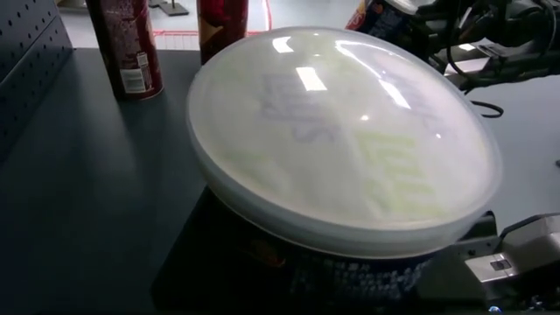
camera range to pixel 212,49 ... 38.9 cm.
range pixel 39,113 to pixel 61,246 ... 21.3 cm.
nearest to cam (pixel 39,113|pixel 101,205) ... Pixel 101,205.
